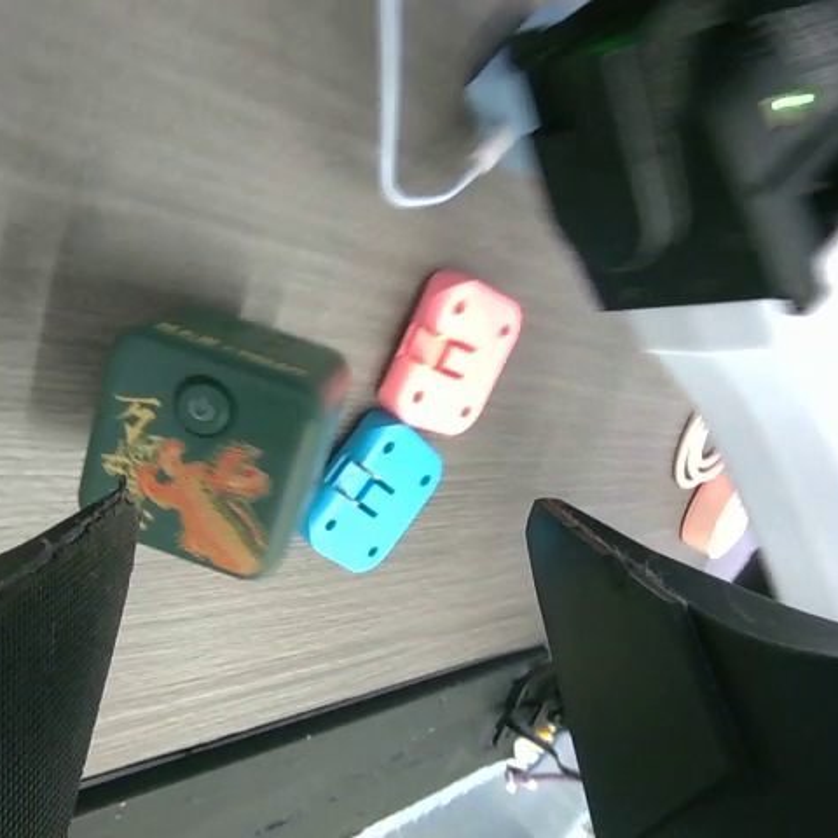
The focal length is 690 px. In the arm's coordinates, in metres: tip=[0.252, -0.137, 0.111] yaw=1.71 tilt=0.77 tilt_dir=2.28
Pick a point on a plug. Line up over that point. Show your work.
Plug: pixel (381, 479)
Going straight down, the gripper lands at: (267, 454)
Gap right in the image ≈ 0.090 m
Gap up in the image ≈ -0.073 m
Image right, in the arm's axes = (cos(yaw), sin(yaw)) = (cos(1.71), sin(1.71)) = (-0.139, 0.990)
Image up, in the arm's axes = (-sin(yaw), cos(yaw)) = (-0.990, -0.139)
Move = gap right · image right + gap up · image up = 0.090 · (-0.139, 0.990) + (-0.073) · (-0.990, -0.139) = (0.060, 0.099) m
Target = tip + move = (0.252, -0.137) + (0.060, 0.099) = (0.312, -0.038) m
Length of the move = √(0.060² + 0.099²) = 0.116 m
Lined up to begin with (within 0.02 m)? 0.116 ≥ 0.02, so no
